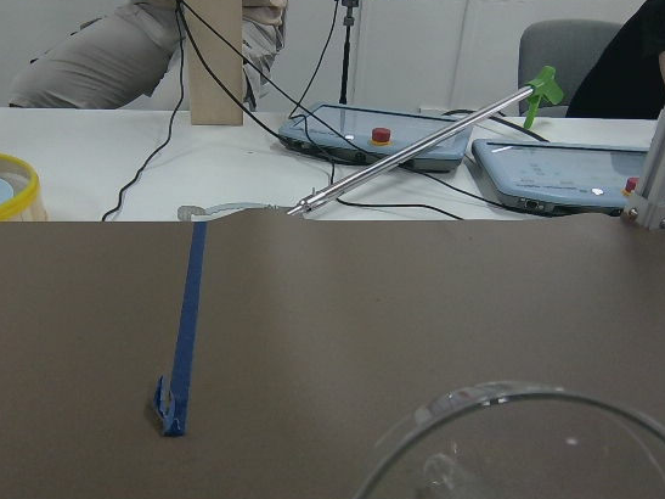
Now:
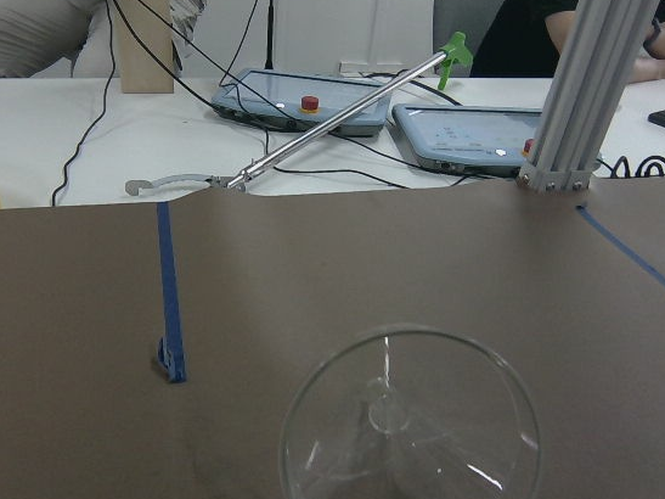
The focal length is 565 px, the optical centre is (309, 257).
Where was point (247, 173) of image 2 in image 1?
[307, 203]
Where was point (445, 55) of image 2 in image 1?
[532, 90]
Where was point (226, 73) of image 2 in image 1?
[298, 105]
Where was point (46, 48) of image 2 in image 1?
[127, 84]
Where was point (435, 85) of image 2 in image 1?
[521, 123]
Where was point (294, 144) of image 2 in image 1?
[361, 175]
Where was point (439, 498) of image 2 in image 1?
out of view
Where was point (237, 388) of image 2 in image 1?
[248, 447]
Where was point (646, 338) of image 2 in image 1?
out of view
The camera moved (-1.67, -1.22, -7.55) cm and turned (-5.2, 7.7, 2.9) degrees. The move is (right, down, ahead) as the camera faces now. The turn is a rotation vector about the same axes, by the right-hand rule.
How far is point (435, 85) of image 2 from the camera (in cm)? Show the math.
Match in image 1: (521, 123)
Lens distortion: small
Without the rotation = (521, 123) rotated by (5.2, -7.7, -2.9) degrees = (434, 65)
Disparity in y = 65 - 85 = -20 px
Pixels from centre = 65 - 257 = -192 px
Depth = (focal length * move down - pixels from centre * move ahead) / disparity = (565 * (-1.22) - (-192) * (-7.55)) / (-20) = (-689.3 - 1449.6) / (-20) = -2138.9 / (-20) = 106.9 cm
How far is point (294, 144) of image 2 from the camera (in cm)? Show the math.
Match in image 1: (361, 175)
Lens distortion: small
Without the rotation = (361, 175) rotated by (5.2, -7.7, -2.9) degrees = (280, 121)
Disparity in y = 121 - 144 = -23 px
Pixels from centre = 121 - 257 = -136 px
Depth = (focal length * move down - pixels from centre * move ahead) / disparity = (565 * (-1.22) - (-136) * (-7.55)) / (-23) = (-689.3 - 1026.8) / (-23) = -1716.1 / (-23) = 74.6 cm
